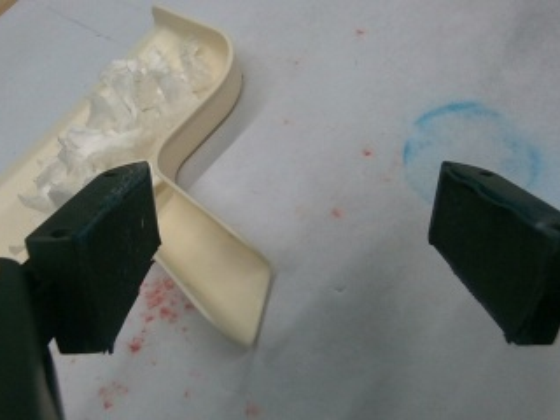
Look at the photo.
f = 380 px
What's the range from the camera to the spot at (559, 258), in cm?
It's about 6.7 centimeters away.
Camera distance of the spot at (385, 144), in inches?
Depth: 6.1 inches.
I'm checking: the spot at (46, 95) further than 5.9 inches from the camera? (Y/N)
Y
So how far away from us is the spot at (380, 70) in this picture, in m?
Approximately 0.172 meters.
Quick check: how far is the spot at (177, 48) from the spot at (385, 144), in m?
approx 0.144 meters
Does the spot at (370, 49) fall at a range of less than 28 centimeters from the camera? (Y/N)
Y
